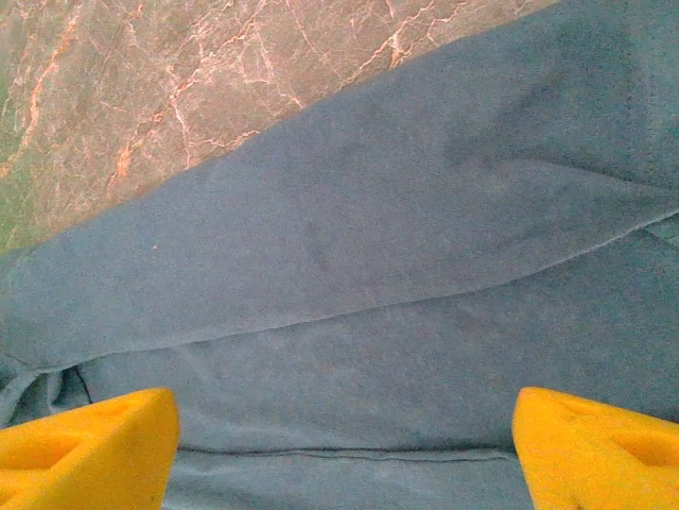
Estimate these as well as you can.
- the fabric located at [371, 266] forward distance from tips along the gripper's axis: 10.3 centimetres.
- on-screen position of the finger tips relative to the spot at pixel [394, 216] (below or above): Below.
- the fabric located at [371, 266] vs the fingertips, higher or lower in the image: Higher.
